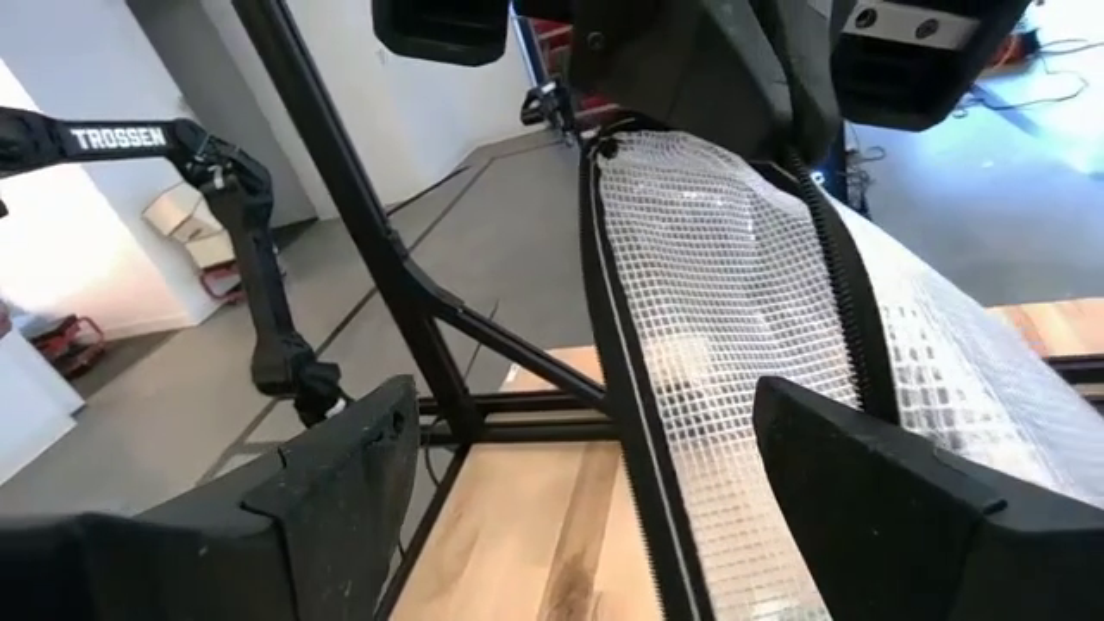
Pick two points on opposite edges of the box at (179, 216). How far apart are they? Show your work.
Physical span: about 32.2 cm
Edges: (164, 192), (193, 238)
Span in pixels = sqrt((193 - 164)^2 + (238 - 192)^2) = 54 px
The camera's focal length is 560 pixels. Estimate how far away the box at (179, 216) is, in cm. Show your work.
Distance from the camera = focal length * physical span / span in pixels = 560 * 32.2 / 54 = 333.9 cm
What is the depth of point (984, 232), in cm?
225.1
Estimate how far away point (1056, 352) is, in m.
0.561
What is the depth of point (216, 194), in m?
0.713
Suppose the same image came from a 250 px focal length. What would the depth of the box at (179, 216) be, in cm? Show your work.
Distance from the camera = focal length * physical span / span in pixels = 250 * 32.2 / 54 = 149.1 cm
